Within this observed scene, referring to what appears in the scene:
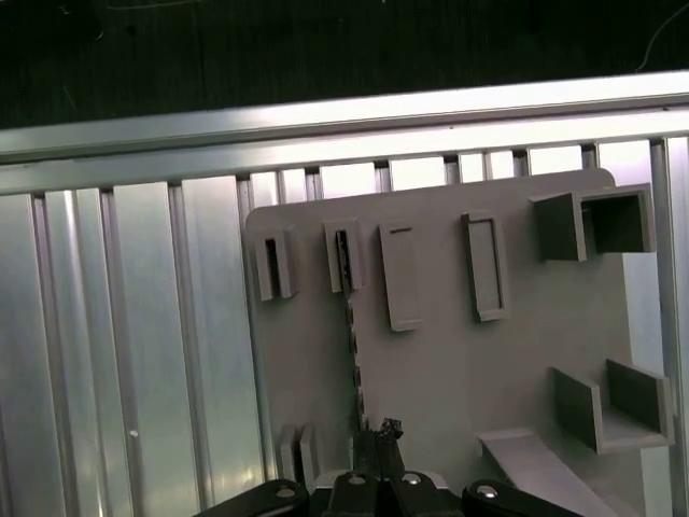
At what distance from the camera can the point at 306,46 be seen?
40.07 inches

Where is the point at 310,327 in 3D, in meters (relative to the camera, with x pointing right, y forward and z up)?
(-0.018, 0.241, -0.036)

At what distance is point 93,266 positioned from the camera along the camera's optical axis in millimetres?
244

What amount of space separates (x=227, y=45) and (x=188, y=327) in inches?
38.01

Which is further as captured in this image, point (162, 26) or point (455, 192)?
point (162, 26)

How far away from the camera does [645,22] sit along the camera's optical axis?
102.6 centimetres

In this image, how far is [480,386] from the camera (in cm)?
24.1

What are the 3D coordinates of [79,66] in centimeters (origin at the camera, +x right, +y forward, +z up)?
(-62.9, 100.6, 47.2)

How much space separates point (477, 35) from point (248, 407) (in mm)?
1079

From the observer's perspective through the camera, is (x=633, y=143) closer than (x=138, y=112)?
Yes

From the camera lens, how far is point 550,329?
240 millimetres

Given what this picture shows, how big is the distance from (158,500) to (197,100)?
95.8 cm

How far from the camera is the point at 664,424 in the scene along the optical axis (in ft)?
0.67

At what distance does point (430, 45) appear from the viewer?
3.367 ft

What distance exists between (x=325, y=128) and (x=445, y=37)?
95.1cm

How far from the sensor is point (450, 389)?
0.792ft

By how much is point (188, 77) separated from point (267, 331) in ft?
3.17

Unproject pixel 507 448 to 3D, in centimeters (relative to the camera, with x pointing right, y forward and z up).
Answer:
(8.8, 22.6, -9.8)

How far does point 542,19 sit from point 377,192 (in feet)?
3.49

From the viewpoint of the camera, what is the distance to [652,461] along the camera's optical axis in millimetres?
251

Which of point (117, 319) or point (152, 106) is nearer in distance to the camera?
point (117, 319)
